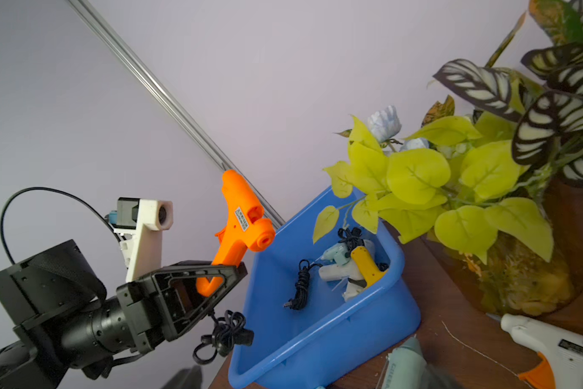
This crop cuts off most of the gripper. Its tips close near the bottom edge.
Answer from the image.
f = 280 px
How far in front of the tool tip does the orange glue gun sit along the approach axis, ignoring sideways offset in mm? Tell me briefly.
193 millimeters.

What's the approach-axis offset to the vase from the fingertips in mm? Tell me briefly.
The vase: 188 millimeters.

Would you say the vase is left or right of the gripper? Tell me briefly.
Right, as far as I can tell.

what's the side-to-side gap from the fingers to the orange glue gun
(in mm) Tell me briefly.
Best guess: 59 millimeters to the left.

